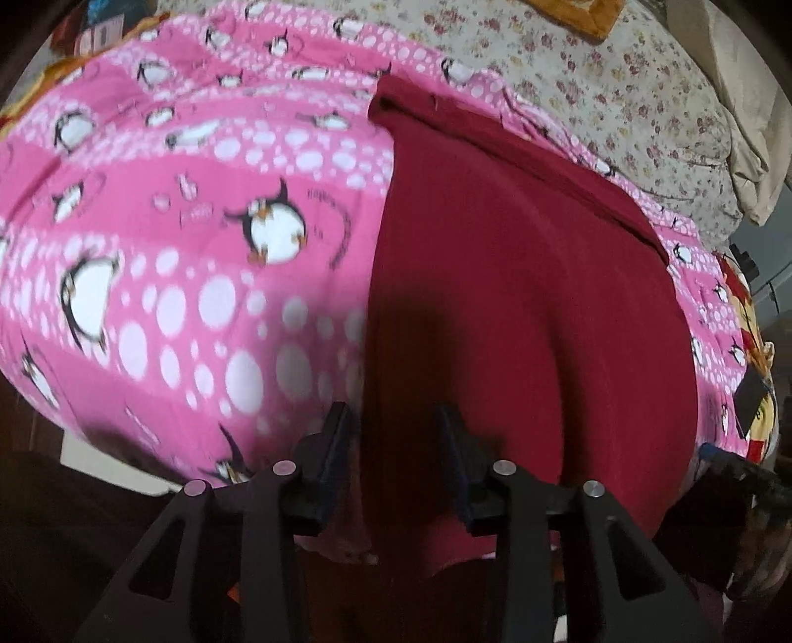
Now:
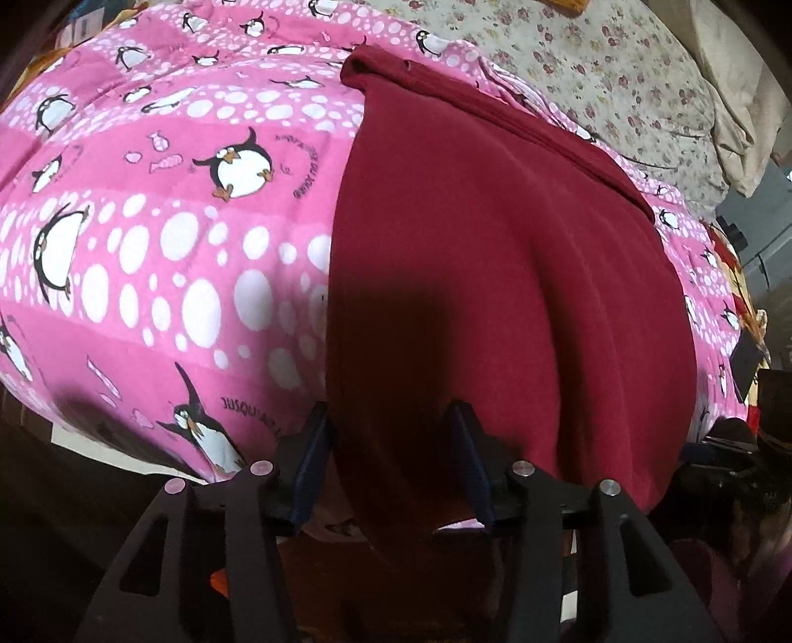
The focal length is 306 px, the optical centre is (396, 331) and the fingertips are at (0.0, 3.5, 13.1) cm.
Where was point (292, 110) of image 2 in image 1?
[322, 158]
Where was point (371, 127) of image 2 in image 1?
[401, 178]
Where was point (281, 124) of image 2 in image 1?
[312, 177]
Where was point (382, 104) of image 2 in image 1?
[411, 150]
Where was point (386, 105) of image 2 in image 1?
[415, 151]
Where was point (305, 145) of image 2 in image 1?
[337, 204]
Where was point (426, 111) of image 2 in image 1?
[454, 157]
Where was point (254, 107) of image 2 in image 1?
[283, 151]
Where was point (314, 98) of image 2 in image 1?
[343, 143]
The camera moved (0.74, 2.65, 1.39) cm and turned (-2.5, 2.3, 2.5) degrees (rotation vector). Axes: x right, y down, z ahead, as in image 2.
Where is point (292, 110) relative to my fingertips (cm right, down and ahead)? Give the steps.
Same point in image 1: (322, 158)
Lens distortion: too large to triangulate
Estimated depth: about 15.3 cm
Right of the camera: about -6.8 cm
Down from the camera: about -14.6 cm
From the fingertips = (right, down, depth) - fingertips = (-6.8, -14.6, 15.3) - (0.0, 3.5, 13.1) = (-6.8, -18.1, 2.2) cm
Between the fingers? no
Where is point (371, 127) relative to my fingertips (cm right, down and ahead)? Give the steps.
Same point in image 1: (401, 178)
Lens distortion: too large to triangulate
Estimated depth: about 15.7 cm
Right of the camera: about -1.5 cm
Down from the camera: about -12.6 cm
From the fingertips = (right, down, depth) - fingertips = (-1.5, -12.6, 15.7) - (0.0, 3.5, 13.1) = (-1.5, -16.1, 2.6) cm
Between the fingers? no
